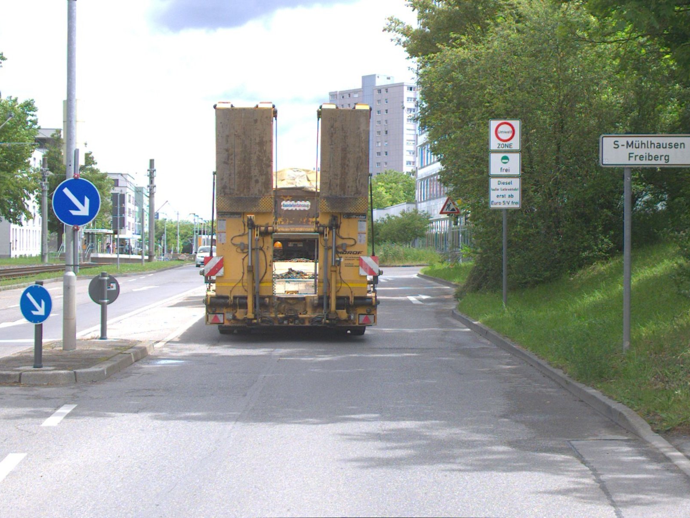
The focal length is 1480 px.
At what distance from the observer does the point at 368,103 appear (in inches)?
838

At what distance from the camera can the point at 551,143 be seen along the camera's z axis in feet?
100

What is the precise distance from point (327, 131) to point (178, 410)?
877cm

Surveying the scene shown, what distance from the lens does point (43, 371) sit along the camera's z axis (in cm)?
1522

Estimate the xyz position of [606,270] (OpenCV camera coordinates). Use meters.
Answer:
(5.53, 0.23, 31.15)

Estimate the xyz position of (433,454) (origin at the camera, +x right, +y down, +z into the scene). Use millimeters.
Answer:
(627, 1382, 10507)

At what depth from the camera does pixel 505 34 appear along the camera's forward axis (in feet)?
106

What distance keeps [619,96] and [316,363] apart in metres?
17.1

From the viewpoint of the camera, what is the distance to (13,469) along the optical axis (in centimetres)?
972

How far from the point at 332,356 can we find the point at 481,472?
30.8 ft

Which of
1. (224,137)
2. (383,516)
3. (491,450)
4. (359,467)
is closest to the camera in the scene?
(383,516)

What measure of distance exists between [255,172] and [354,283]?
2117 millimetres

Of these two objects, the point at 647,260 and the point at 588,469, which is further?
the point at 647,260

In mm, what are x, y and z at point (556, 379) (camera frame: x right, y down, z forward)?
(2336, 1317, 16281)

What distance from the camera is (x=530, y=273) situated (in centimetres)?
3191

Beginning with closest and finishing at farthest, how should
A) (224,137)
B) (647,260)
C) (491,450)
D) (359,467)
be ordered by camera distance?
(359,467)
(491,450)
(224,137)
(647,260)

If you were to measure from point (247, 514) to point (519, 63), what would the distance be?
25905 millimetres

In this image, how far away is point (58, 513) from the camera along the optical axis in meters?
8.17

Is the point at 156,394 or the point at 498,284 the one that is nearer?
the point at 156,394

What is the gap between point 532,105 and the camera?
104 feet

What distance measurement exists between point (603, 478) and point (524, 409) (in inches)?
153

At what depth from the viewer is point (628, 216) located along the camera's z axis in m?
32.7

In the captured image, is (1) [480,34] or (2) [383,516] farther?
(1) [480,34]
